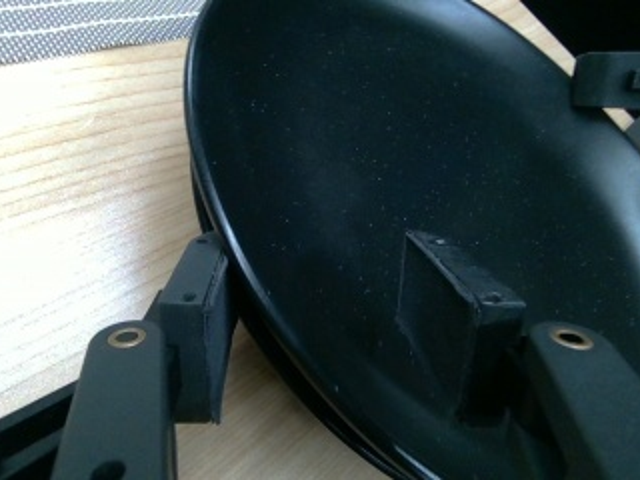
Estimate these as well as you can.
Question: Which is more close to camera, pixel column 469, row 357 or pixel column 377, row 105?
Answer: Pixel column 469, row 357

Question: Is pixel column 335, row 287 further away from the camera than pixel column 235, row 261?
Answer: Yes

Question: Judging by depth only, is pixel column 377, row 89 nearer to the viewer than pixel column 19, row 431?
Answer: No

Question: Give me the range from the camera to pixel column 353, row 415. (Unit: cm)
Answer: 8.1 cm

